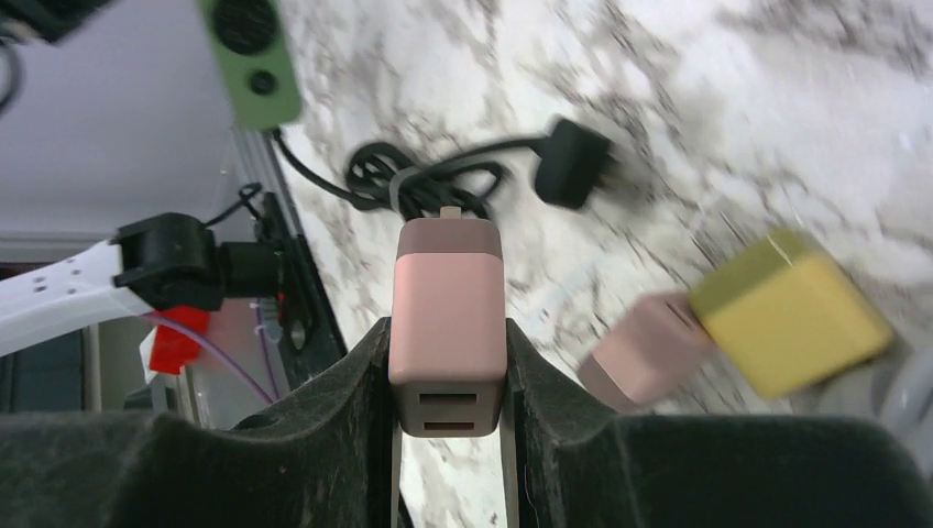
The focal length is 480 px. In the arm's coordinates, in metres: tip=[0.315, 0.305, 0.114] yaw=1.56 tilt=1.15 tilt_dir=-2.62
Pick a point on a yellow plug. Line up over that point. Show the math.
Yellow plug: at (788, 318)
Where the gripper would land: (628, 311)
Offset right in the picture: about 0.071 m
Offset up in the picture: about 0.003 m
Picture right, in the arm's axes = (cos(yaw), sin(yaw)) = (cos(1.56), sin(1.56)) = (0.011, 1.000)
Picture up, in the arm's axes = (-sin(yaw), cos(yaw)) = (-1.000, 0.011)
Move = offset right * picture right + offset up * picture up = 0.071 * (0.011, 1.000) + 0.003 * (-1.000, 0.011) = (-0.002, 0.071) m
Target = tip + move = (0.315, 0.305) + (-0.002, 0.071) = (0.313, 0.376) m
Length of the move = sqrt((-0.002)^2 + 0.071^2) = 0.071 m
Lined up before moving (within 0.02 m)? 0.071 >= 0.02, so no
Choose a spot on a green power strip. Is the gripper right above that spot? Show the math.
Green power strip: at (241, 21)
Where the gripper would land: (628, 311)
Offset right in the picture: about -0.178 m
Offset up in the picture: about 0.168 m
Picture right, in the arm's axes = (cos(yaw), sin(yaw)) = (cos(1.56), sin(1.56)) = (0.011, 1.000)
Picture up, in the arm's axes = (-sin(yaw), cos(yaw)) = (-1.000, 0.011)
Move = offset right * picture right + offset up * picture up = -0.178 * (0.011, 1.000) + 0.168 * (-1.000, 0.011) = (-0.170, -0.176) m
Target = tip + move = (0.315, 0.305) + (-0.170, -0.176) = (0.145, 0.129) m
Length of the move = sqrt((-0.170)^2 + (-0.176)^2) = 0.245 m
Lined up (within 0.02 m)? 0.245 >= 0.02, so no
